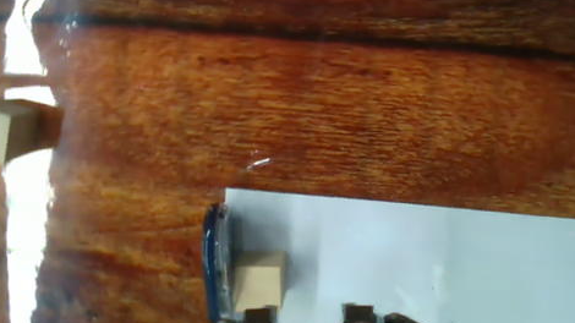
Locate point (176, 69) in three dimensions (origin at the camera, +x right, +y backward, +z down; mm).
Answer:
(-70, -355, -58)

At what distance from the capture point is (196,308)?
1.257ft

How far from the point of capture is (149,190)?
0.372 meters

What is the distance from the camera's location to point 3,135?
344 millimetres

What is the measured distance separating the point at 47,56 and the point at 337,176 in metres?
0.200

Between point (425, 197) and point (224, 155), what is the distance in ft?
0.434

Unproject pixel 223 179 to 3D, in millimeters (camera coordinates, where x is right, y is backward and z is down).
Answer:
(-42, -364, 12)

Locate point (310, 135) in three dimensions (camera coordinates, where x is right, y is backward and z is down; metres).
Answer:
(0.014, -0.352, -0.017)

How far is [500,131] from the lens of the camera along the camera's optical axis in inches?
13.28

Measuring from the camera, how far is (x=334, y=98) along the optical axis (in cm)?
34.6

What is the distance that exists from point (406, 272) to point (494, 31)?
162 mm

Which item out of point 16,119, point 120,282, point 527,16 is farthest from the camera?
point 120,282

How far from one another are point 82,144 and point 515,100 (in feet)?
0.911

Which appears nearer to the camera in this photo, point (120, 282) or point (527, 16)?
point (527, 16)

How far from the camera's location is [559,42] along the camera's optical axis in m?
0.324

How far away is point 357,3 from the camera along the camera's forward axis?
33.4 cm

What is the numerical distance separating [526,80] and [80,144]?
11.29 inches

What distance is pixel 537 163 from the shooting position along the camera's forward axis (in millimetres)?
338

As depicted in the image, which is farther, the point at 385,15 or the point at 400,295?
the point at 400,295

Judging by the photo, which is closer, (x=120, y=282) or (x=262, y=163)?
(x=262, y=163)

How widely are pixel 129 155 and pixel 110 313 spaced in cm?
11.3

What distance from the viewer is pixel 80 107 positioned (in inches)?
14.45

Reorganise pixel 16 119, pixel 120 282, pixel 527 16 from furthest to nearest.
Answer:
1. pixel 120 282
2. pixel 16 119
3. pixel 527 16
